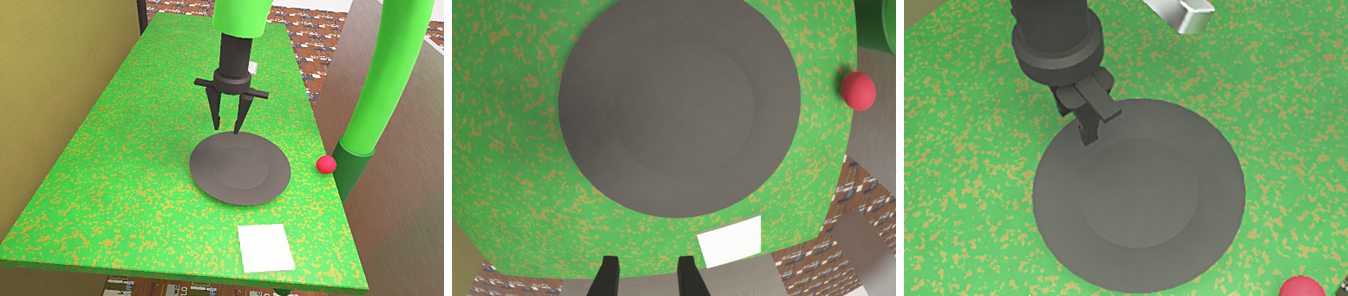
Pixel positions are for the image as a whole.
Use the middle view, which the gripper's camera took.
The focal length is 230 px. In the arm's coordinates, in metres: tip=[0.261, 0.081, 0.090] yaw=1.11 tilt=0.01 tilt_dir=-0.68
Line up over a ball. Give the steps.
Ball: at (857, 91)
Where the gripper would land: (648, 152)
Gap right in the picture ~ 0.210 m
Gap up in the picture ~ 0.089 m
Picture right, in the arm's axes = (cos(yaw), sin(yaw)) = (cos(1.11), sin(1.11)) = (0.445, 0.896)
Picture up, in the arm's axes = (-sin(yaw), cos(yaw)) = (-0.896, 0.445)
Move = gap right * picture right + gap up * picture up = 0.210 * (0.445, 0.896) + 0.089 * (-0.896, 0.445) = (0.014, 0.228) m
New position = tip + move = (0.261, 0.081) + (0.014, 0.228) = (0.275, 0.309) m
Length of the move = sqrt(0.014**2 + 0.228**2) = 0.228 m
Lined up before moving (within 0.02 m)? 0.228 >= 0.02, so no
